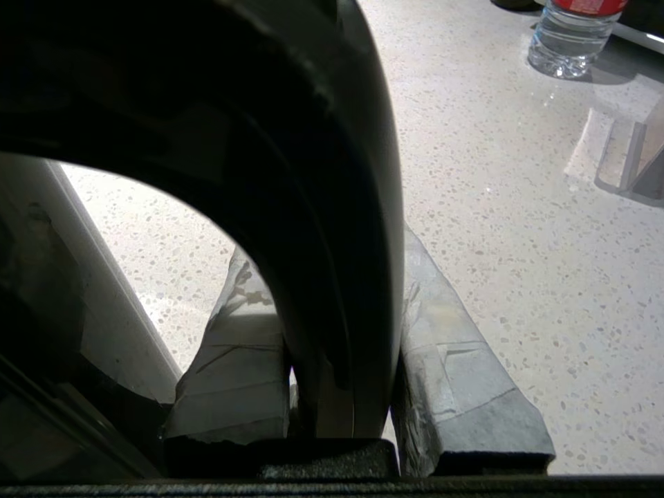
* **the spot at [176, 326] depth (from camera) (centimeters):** 25.2
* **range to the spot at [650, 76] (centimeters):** 46.3
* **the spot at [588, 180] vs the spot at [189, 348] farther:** spot at [588, 180]
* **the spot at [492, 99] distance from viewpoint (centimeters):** 42.4
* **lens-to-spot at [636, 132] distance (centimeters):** 40.2
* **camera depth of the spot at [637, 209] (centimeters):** 34.0
